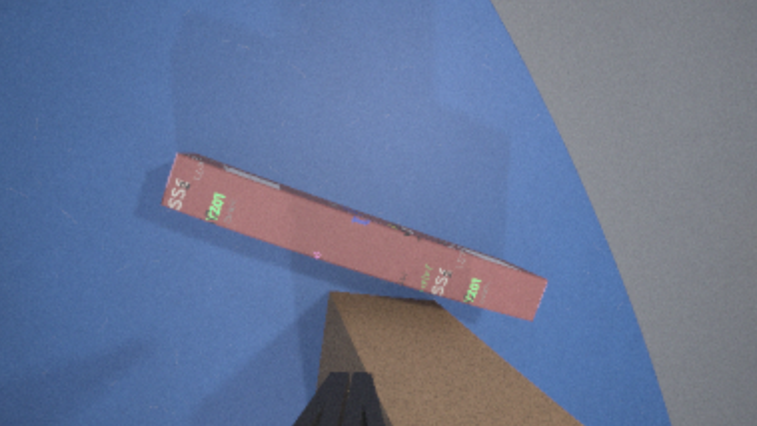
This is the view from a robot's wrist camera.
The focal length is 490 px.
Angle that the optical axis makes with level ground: 76°
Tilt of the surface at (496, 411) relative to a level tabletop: 90°
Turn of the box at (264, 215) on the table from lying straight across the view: 20°
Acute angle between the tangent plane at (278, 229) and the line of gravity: 90°
